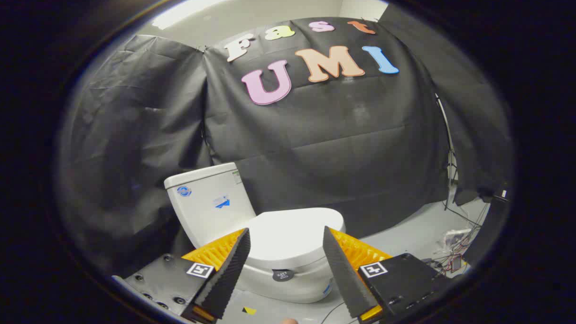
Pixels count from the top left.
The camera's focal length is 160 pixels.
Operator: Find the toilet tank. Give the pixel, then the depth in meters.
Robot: (210,203), 0.53 m
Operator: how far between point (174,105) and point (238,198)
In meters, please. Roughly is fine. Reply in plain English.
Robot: 0.75 m
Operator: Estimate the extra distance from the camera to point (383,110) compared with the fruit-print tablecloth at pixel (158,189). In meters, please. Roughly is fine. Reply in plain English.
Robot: I can't answer that: there isn't a fruit-print tablecloth in the photo.
